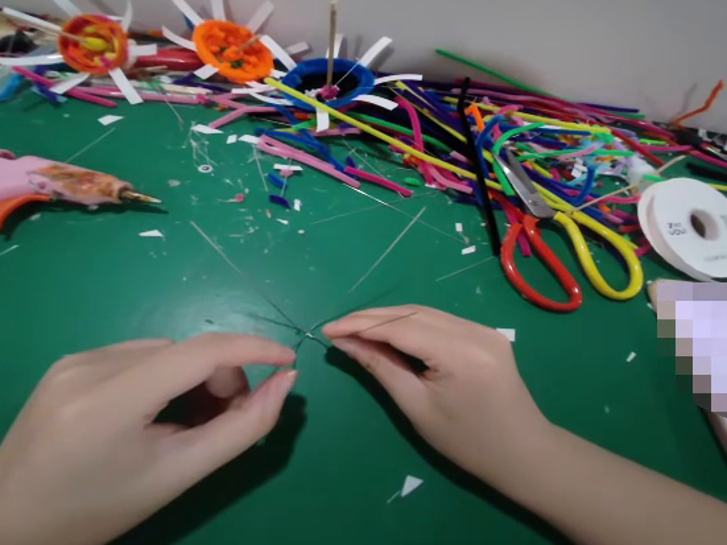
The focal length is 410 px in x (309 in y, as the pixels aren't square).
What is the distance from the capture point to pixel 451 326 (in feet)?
0.69

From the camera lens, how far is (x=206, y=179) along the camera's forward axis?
315mm

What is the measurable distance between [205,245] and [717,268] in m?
0.41

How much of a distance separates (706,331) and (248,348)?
35.9 centimetres

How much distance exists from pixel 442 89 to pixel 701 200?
0.949 feet

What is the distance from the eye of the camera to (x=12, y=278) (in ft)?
0.86

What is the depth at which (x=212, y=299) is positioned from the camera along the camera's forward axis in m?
0.27

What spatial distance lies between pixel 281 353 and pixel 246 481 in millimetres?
96

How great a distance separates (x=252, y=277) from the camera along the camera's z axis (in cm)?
28.4

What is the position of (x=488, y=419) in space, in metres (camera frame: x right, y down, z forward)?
(0.055, 0.082, 0.200)

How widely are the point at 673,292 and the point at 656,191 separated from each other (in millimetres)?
115

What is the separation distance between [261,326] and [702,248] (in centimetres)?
36.6

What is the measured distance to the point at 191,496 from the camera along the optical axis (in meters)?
0.22

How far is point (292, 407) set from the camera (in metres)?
0.25

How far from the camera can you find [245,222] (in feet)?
0.99

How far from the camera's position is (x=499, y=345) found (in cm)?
20.6

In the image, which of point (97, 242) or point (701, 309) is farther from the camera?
point (701, 309)

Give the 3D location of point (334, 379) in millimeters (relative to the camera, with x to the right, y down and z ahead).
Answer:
(-16, 77, 262)

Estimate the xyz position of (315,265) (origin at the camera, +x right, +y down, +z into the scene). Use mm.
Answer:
(-33, -9, 293)
